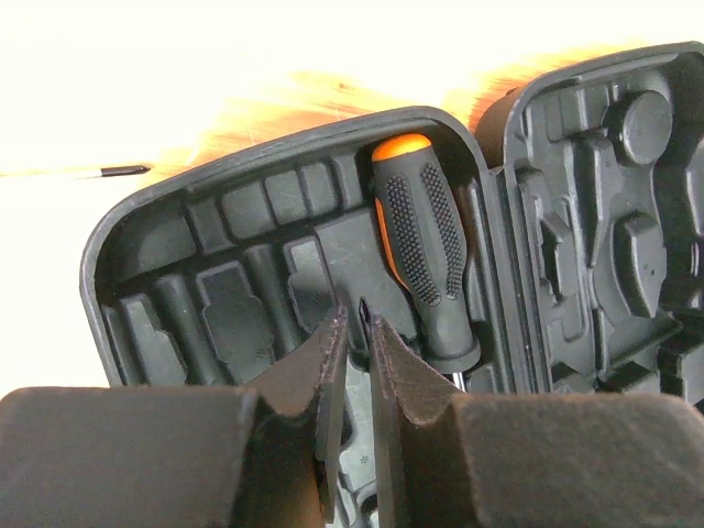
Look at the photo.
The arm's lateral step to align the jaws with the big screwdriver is 2.3 cm right.
